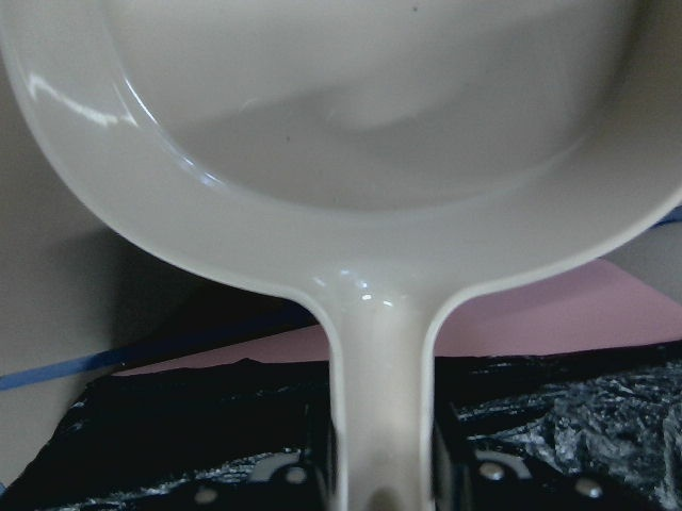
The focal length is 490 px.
The surface at <345, 241> vs the surface at <354, 413>: is the first one nearer the camera?
Answer: Nope.
How far off is the surface at <247, 444> from whoever took this picture? A rough figure will do.
Answer: That's 8 inches.
How far does the camera sit from the surface at <340, 55>? A rough figure will do.
Answer: Roughly 7 inches from the viewpoint.
